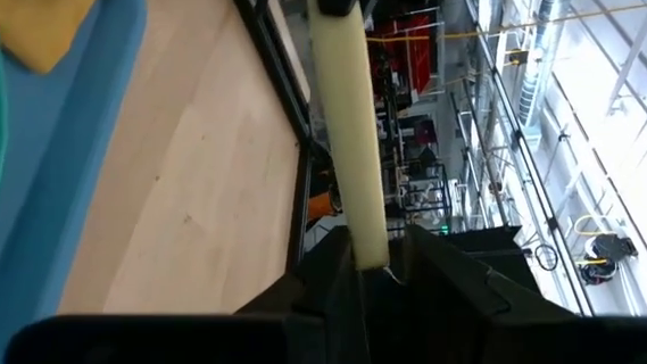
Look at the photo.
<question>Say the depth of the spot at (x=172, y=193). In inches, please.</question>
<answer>12.7 in</answer>
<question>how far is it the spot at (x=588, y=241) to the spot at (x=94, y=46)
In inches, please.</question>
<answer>163.2 in</answer>
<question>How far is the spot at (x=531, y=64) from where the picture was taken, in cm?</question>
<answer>381.9 cm</answer>
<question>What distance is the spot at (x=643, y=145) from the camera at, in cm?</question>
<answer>283.2 cm</answer>
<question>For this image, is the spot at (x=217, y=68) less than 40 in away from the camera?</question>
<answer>yes</answer>
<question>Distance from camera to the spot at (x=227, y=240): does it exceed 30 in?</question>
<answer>no</answer>
